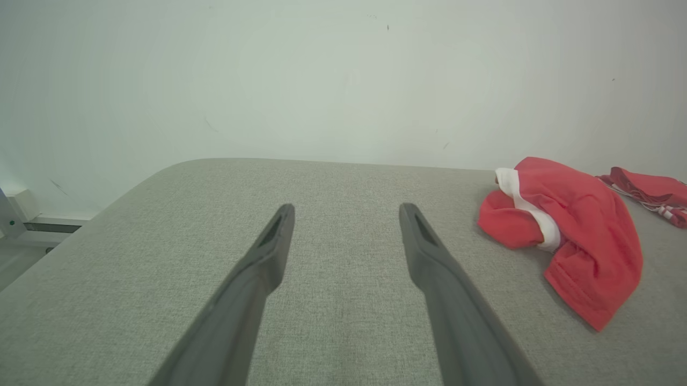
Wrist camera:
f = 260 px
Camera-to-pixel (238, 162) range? Pixel (238, 162) sits 47.0 centimetres from the camera.
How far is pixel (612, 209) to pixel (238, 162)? Taking depth into account, pixel (612, 209) and pixel (238, 162) are 52.4 centimetres apart.
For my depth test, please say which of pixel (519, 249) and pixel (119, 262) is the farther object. In this photo, of pixel (519, 249) and pixel (119, 262), the more distant one is pixel (519, 249).
